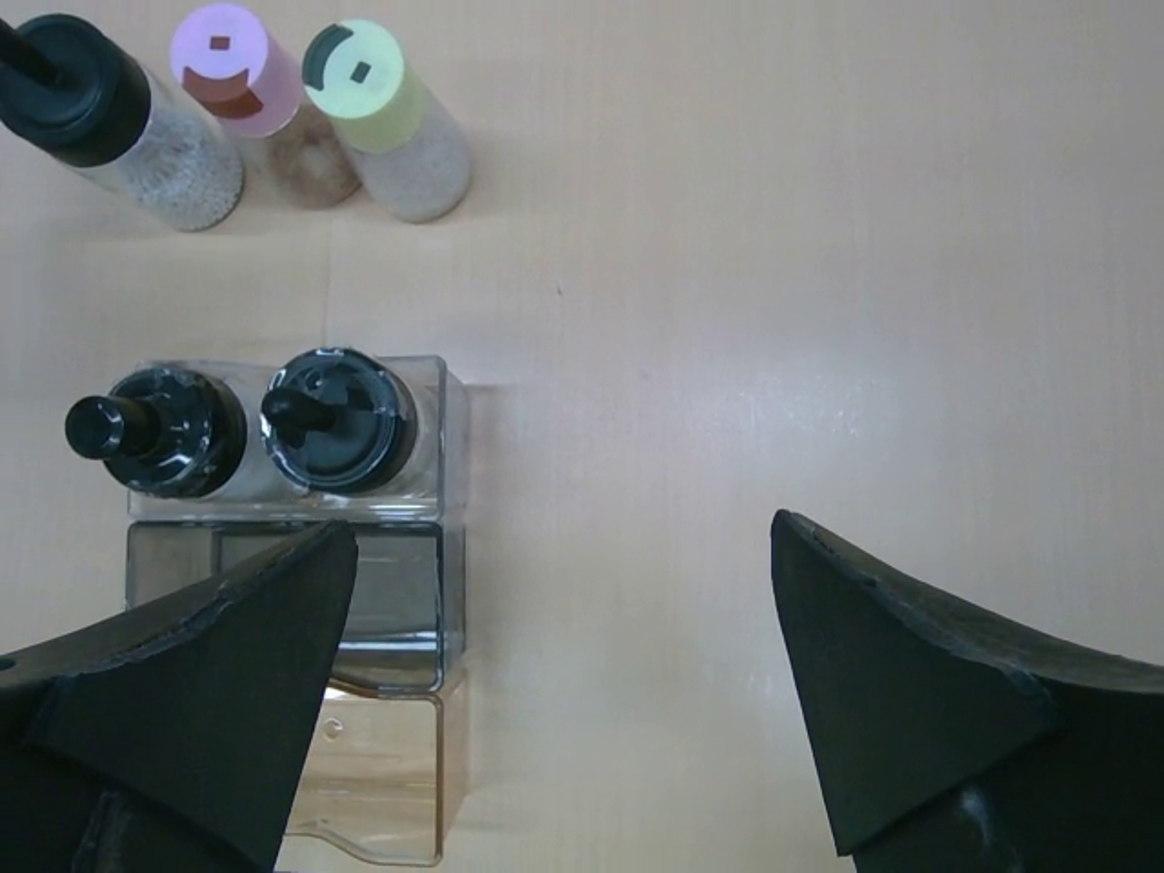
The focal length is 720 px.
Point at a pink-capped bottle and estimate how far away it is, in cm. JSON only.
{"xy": [228, 62], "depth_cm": 32.0}
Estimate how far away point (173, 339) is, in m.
0.426
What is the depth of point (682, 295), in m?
0.406
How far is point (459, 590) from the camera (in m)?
0.384
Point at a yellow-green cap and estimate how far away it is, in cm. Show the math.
Location: (361, 82)
Opposite edges: (322, 111), (404, 61)
Span in pixels = √((404 − 322)² + (111 − 61)²) = 96 px
Actual span ≈ 4.3 cm
Distance = focal length × actual span ÷ span in pixels = 720 × 4.3 ÷ 96 = 32.2 cm
